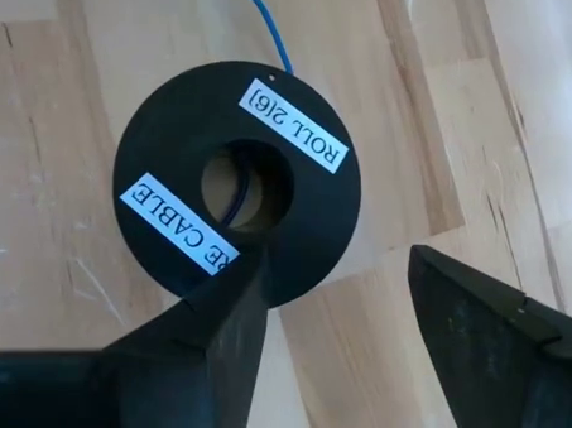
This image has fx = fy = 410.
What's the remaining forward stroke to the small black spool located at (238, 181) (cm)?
Roughly 2.2 centimetres.

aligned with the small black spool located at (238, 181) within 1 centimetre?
nope

